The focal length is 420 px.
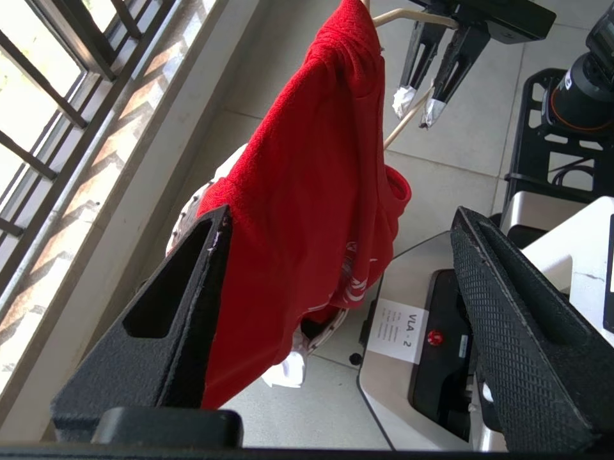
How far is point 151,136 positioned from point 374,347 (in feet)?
2.419

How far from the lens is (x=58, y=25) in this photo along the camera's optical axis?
83.4 centimetres

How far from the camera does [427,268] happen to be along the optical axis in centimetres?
79.2

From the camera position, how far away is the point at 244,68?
1.362 meters

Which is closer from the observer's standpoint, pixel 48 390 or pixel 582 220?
pixel 582 220

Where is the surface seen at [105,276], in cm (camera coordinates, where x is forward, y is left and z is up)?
(98.7, 48.3, -11.1)

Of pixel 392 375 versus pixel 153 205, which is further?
pixel 153 205

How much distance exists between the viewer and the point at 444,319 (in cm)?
77.5

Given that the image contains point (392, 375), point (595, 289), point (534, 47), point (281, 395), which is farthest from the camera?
point (534, 47)

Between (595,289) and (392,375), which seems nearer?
(595,289)

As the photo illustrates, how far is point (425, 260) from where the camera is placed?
0.796m

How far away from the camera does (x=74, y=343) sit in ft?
3.081

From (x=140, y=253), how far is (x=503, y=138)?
106.7cm

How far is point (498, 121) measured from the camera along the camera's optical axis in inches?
48.19

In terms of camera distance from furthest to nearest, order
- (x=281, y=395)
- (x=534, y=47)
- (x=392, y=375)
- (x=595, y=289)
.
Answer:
(x=534, y=47) > (x=281, y=395) > (x=392, y=375) > (x=595, y=289)

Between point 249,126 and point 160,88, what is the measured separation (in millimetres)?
292

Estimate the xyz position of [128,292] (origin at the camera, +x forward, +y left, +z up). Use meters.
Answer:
(1.084, 0.468, -0.164)

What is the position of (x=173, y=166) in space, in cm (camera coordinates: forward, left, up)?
(115.0, 36.9, 17.6)

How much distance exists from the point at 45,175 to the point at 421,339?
0.805 meters

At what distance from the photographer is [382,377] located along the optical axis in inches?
29.70

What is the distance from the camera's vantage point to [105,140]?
99.9cm

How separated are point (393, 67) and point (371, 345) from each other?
0.956m

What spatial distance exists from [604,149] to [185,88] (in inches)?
38.05
